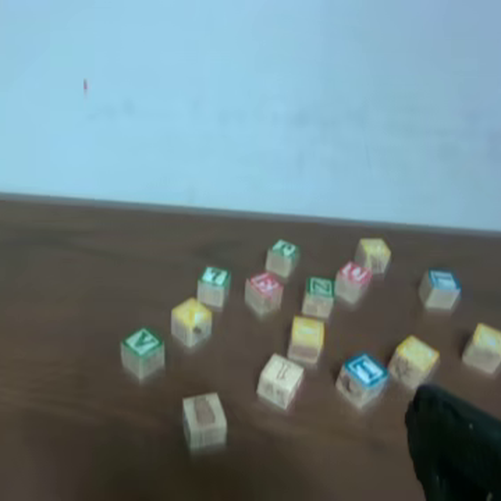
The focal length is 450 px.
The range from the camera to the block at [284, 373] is 397mm.
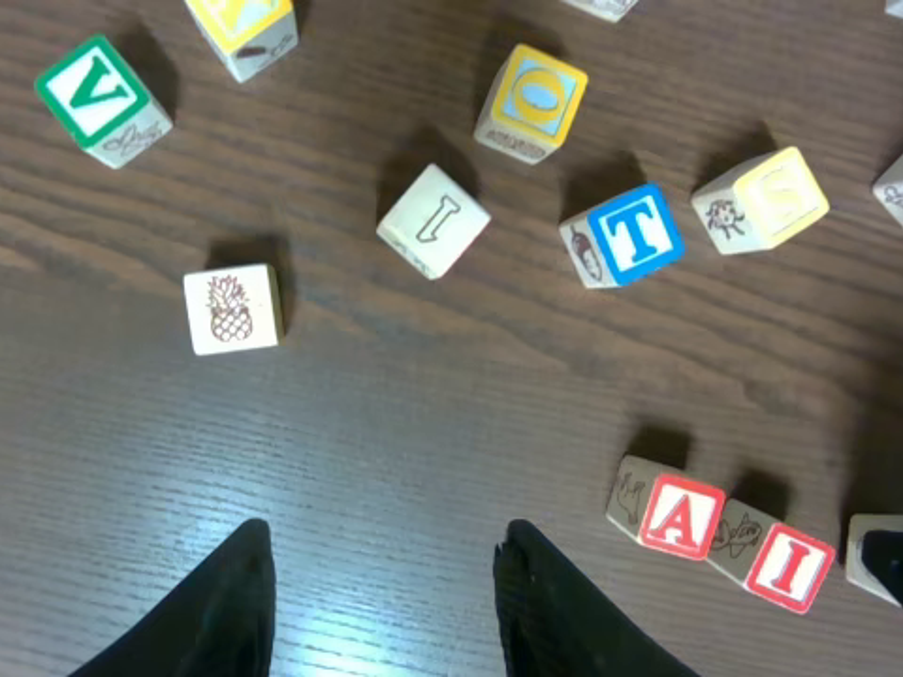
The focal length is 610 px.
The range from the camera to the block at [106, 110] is 213mm.
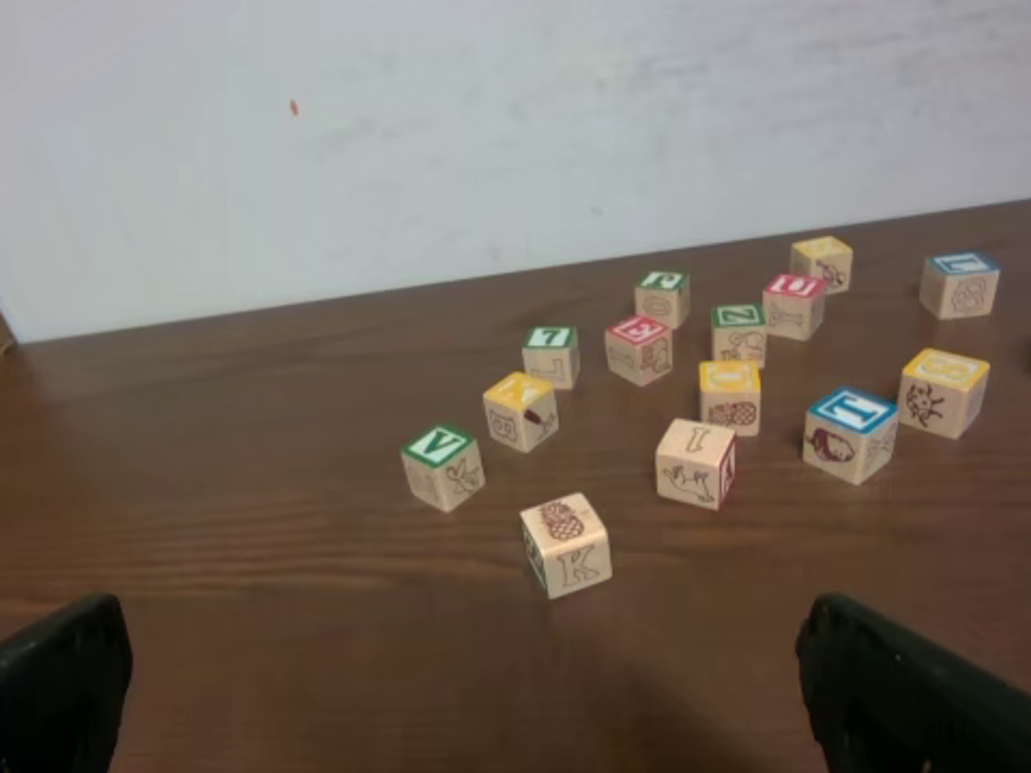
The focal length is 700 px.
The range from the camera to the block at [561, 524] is 302mm.
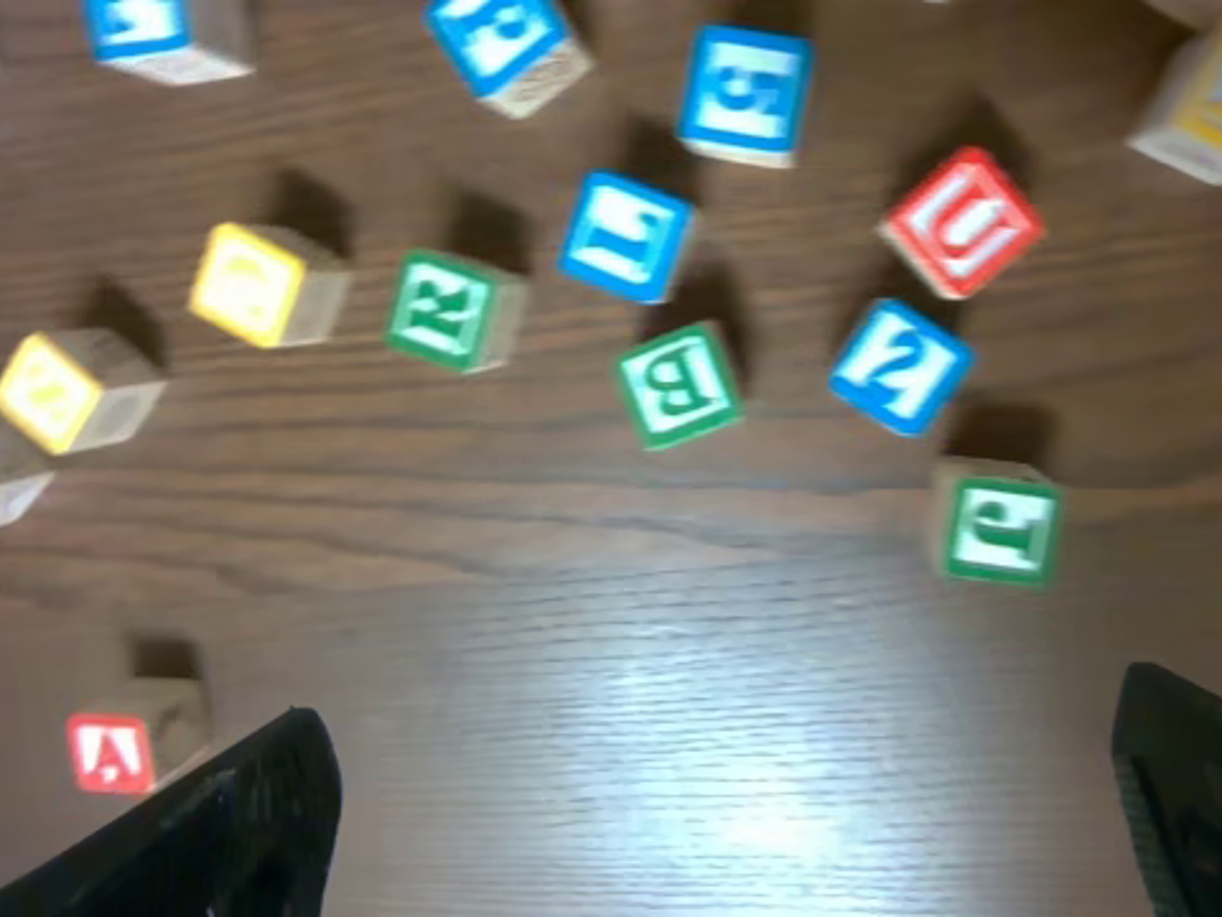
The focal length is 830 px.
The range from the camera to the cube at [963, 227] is 223mm.
